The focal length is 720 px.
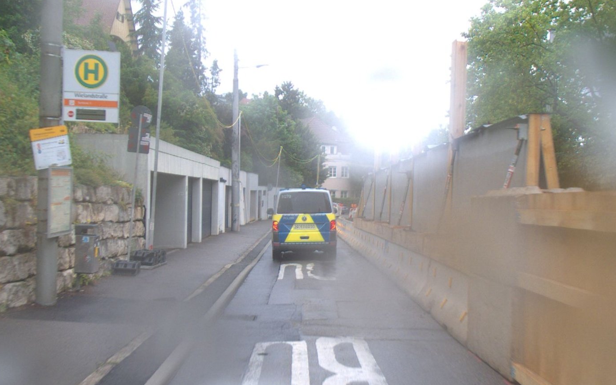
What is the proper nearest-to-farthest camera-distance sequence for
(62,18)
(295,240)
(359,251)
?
(62,18), (295,240), (359,251)

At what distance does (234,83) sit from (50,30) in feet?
92.6

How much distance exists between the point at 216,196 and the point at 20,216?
72.5 ft

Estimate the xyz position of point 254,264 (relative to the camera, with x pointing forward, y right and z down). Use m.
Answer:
(17.47, -1.28, 1.67)

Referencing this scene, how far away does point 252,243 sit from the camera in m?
26.0

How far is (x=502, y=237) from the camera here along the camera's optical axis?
6758 mm

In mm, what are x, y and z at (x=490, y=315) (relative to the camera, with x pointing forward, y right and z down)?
(7120, 1812, 1170)

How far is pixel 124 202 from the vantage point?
50.3 feet

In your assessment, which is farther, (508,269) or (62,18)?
(62,18)

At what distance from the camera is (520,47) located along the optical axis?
28495mm

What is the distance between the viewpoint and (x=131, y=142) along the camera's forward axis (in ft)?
46.2

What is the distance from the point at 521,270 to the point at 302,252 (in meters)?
15.5

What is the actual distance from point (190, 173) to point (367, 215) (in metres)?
5.99

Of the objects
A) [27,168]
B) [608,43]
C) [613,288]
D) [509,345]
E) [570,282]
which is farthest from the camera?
[608,43]

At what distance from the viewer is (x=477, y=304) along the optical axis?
25.1 ft

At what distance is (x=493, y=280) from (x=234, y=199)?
31.0m

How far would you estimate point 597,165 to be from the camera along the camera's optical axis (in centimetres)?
2780

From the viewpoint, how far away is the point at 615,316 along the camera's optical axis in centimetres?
466

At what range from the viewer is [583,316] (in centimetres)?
516

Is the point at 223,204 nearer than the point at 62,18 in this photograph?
No

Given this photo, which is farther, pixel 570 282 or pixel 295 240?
pixel 295 240

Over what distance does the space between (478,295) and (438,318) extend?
199 centimetres

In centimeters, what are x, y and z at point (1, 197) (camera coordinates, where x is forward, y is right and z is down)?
(921, -391, 7)
